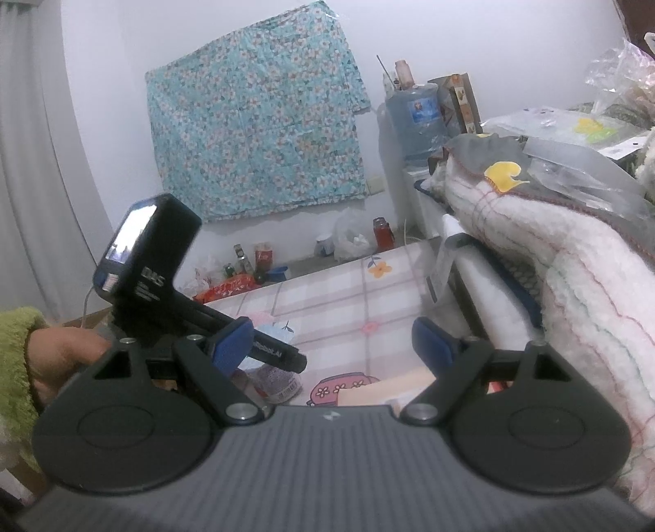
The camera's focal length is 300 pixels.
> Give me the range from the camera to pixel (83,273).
4.2 feet
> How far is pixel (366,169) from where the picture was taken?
5.4 feet
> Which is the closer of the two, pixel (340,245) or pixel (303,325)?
pixel (303,325)
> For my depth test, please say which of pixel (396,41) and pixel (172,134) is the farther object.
pixel (172,134)
